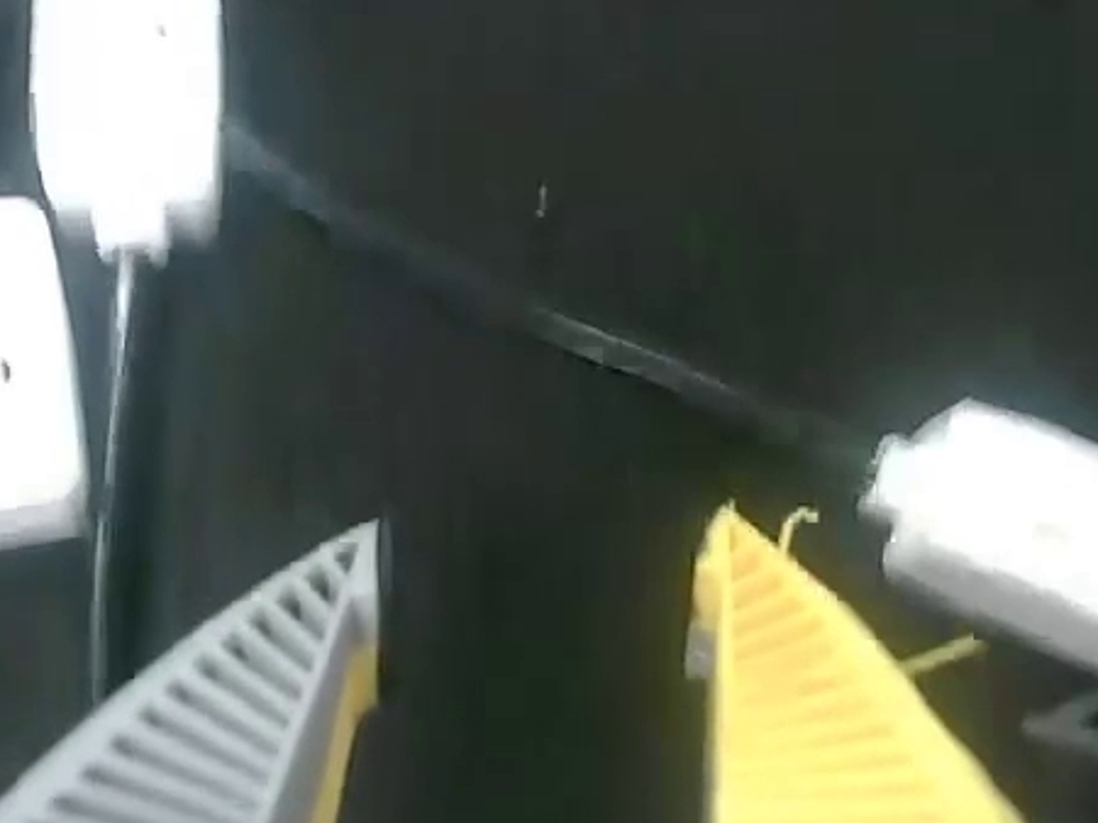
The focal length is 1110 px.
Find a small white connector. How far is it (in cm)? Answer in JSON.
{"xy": [1030, 528], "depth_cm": 17.9}
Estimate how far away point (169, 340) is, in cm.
20.3
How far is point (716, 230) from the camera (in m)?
0.24
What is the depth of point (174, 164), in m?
0.20
